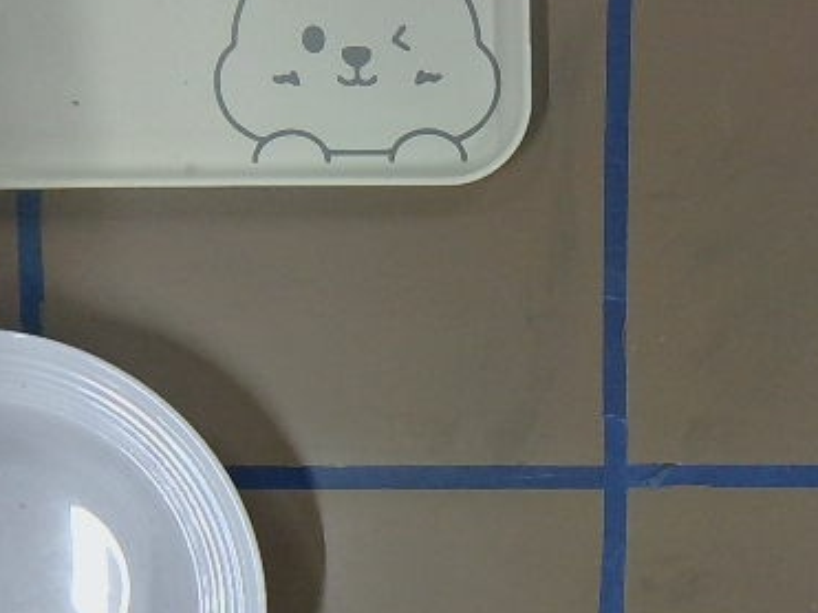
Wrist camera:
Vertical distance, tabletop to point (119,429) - 2.9cm
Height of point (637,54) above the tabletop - 0.0cm
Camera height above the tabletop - 43.4cm
